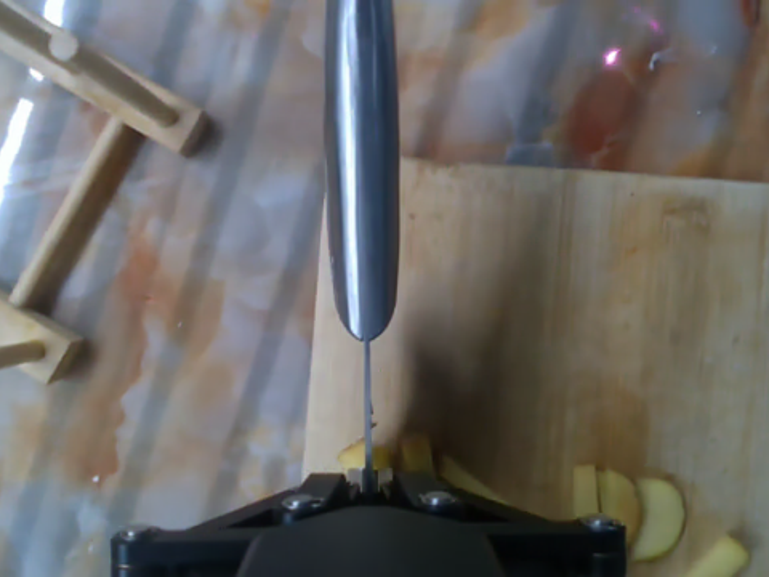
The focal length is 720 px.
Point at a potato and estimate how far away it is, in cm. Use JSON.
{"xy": [660, 499], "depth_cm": 29.6}
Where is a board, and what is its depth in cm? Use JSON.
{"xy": [636, 330], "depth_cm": 29.7}
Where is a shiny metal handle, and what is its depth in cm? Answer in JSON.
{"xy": [362, 96], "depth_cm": 14.4}
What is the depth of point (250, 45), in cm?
31.6
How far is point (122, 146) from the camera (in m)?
0.316
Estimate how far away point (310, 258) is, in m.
0.317
